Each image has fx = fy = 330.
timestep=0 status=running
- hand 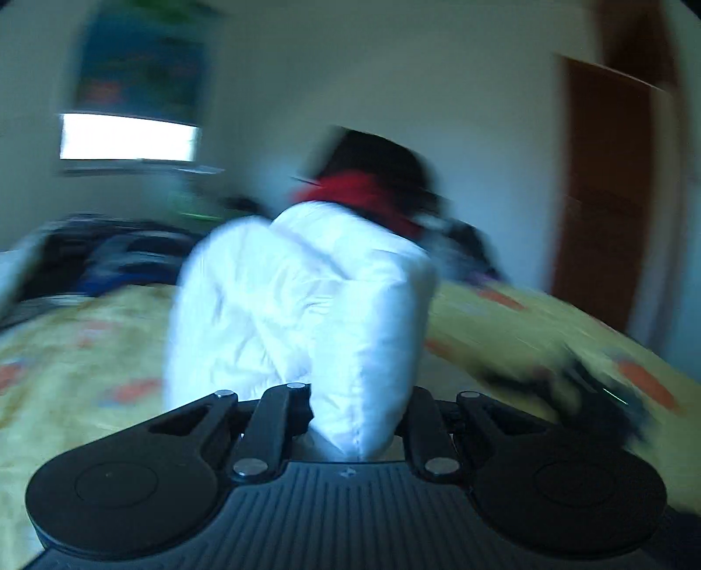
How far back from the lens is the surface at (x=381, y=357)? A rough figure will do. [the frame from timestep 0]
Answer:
0.1 m.
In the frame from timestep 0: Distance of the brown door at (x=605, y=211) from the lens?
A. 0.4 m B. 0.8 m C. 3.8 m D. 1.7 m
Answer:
D
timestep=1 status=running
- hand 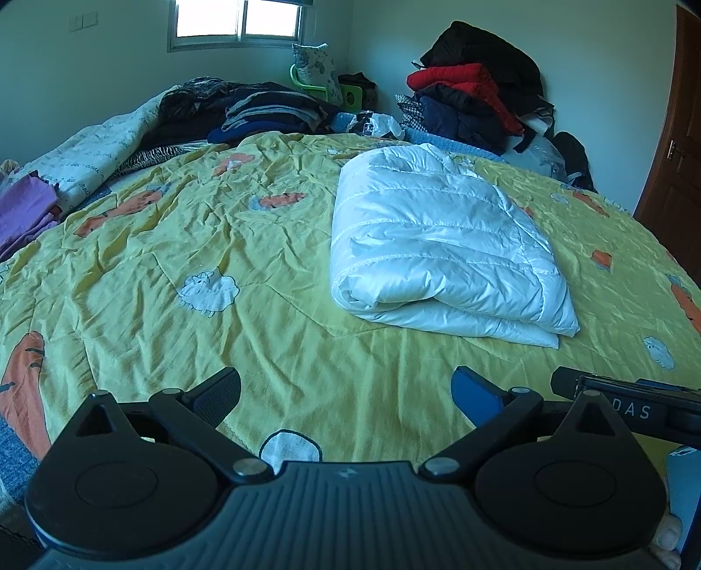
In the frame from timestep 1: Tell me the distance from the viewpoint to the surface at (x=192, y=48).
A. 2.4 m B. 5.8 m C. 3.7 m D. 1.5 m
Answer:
D
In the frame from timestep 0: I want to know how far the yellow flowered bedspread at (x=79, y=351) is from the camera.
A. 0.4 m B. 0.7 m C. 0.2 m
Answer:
A
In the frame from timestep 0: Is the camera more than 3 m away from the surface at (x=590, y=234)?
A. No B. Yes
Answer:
A
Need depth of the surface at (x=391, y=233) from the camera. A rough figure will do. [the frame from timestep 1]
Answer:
0.3 m.
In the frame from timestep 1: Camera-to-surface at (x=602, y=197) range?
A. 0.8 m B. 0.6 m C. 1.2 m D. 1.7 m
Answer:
A
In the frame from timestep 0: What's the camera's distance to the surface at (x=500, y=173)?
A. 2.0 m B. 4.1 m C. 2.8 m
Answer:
A
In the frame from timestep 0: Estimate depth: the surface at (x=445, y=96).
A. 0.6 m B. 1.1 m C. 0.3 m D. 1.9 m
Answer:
D
